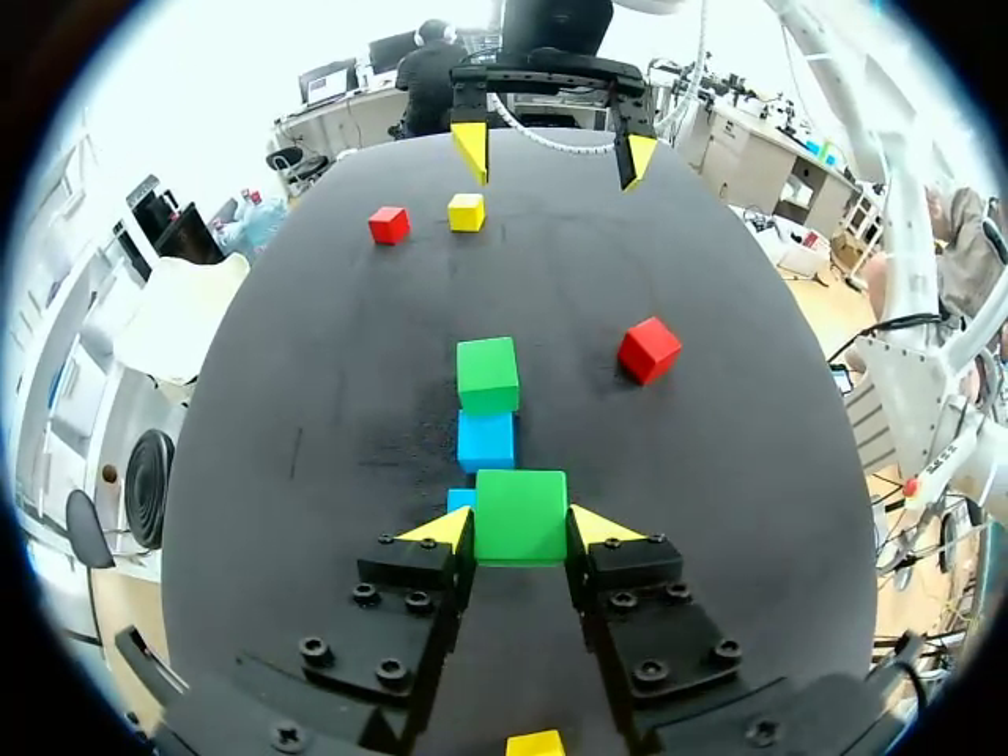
Q: will need to grip the green cube at [522, 518], how wide is it
A: around 2.9 cm
Q: Find the distance between the green cube at [522, 518] and the camera.
A: around 10.0 cm
